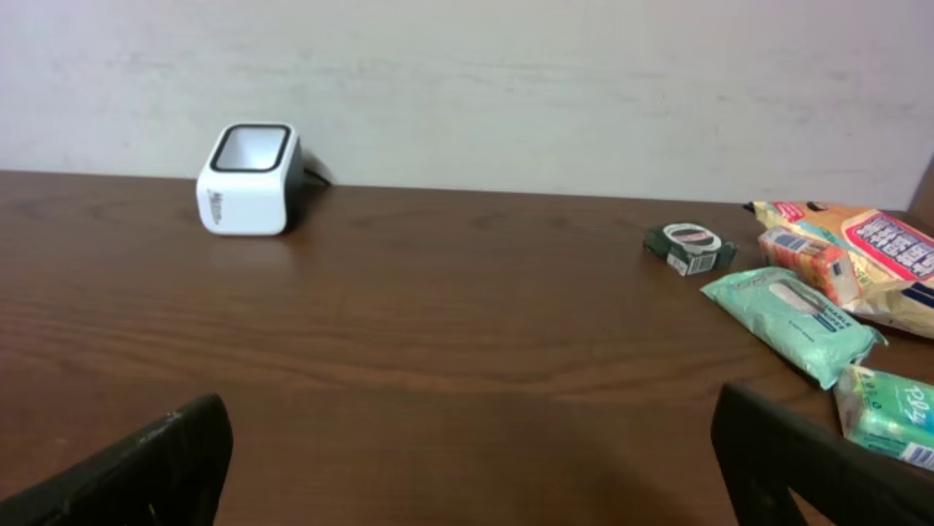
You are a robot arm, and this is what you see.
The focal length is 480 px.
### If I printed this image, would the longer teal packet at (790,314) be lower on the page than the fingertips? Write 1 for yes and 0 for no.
0.

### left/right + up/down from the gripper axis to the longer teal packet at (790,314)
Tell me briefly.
It's 251 mm right and 117 mm down.

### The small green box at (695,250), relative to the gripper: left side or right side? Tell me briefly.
Going by the photo, right.

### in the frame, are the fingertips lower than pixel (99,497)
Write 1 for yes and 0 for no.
0.

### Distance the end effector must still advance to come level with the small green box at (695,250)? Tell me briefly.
Estimated 347 mm.

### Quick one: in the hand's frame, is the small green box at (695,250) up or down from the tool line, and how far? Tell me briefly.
It's 108 mm down.

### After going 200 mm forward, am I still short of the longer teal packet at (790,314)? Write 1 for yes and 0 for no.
1

